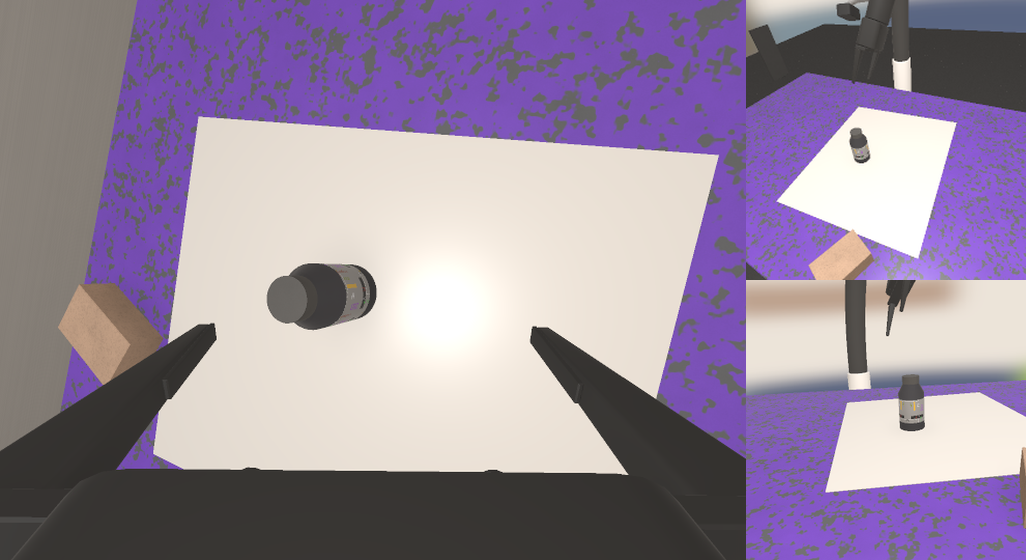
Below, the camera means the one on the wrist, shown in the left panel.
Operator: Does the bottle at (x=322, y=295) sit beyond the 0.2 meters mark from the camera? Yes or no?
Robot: Yes
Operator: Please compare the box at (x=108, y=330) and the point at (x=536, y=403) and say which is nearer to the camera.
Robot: point at (x=536, y=403)
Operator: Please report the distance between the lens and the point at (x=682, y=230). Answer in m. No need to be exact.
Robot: 0.26
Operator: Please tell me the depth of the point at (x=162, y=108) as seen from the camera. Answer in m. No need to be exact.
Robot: 0.42
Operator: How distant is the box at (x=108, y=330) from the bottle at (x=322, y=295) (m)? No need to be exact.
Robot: 0.27
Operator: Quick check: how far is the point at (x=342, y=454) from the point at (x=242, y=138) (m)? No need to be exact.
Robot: 0.30
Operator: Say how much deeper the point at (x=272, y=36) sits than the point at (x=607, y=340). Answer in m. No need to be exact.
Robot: 0.10
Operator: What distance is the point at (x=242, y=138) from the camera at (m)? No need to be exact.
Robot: 0.38
